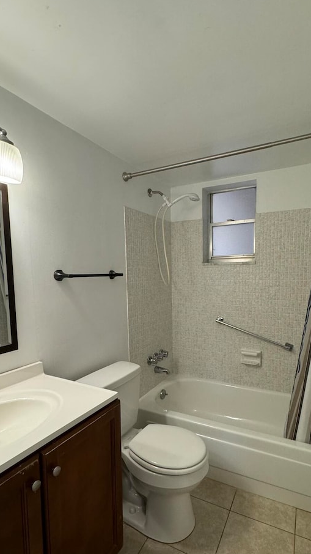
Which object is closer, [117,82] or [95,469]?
[95,469]

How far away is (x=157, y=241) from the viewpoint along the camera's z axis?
7.97 ft

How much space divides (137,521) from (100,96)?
221 cm

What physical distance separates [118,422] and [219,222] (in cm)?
200

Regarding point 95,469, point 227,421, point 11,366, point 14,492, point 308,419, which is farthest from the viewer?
point 227,421

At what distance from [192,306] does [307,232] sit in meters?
1.15

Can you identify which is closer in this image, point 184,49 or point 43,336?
point 184,49

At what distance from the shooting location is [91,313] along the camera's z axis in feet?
5.58

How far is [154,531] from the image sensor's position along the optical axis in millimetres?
1319

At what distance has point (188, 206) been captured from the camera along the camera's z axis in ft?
8.50

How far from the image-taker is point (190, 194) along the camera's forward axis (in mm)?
2416

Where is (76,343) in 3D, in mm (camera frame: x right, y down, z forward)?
(-460, 397, 1576)

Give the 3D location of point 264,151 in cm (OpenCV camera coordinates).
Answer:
(75, -84, 189)

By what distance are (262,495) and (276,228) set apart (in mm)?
1906

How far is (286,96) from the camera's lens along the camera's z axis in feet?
4.43

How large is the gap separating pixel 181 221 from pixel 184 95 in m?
1.32

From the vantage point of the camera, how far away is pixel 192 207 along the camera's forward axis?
2574 mm

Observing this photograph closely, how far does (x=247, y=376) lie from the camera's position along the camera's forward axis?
2309mm

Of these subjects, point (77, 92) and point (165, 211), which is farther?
point (165, 211)

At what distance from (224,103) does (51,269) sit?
3.99 ft

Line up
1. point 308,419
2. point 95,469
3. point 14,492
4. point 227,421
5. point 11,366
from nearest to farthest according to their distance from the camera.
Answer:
point 14,492 → point 95,469 → point 11,366 → point 308,419 → point 227,421

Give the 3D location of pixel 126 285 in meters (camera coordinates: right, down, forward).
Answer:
(-0.21, 0.08, 2.02)

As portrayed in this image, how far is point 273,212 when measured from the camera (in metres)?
2.22
